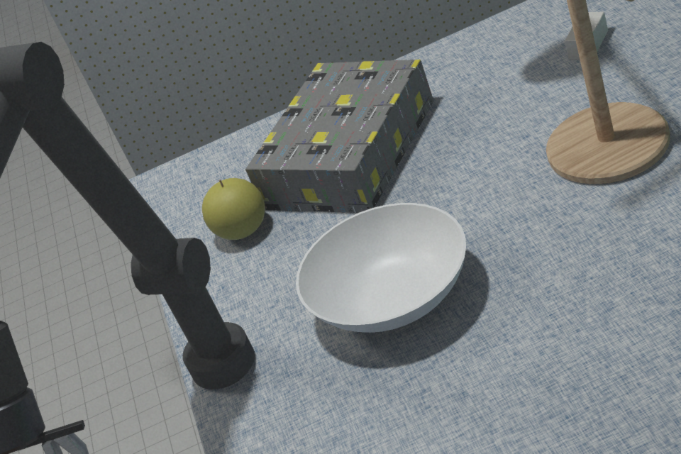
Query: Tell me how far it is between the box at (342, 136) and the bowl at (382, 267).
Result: 0.19 m
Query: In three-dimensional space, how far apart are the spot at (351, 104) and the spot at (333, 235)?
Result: 0.22 m
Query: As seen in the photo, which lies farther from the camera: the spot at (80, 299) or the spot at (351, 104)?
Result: the spot at (80, 299)
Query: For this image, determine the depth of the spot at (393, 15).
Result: 1.91 m
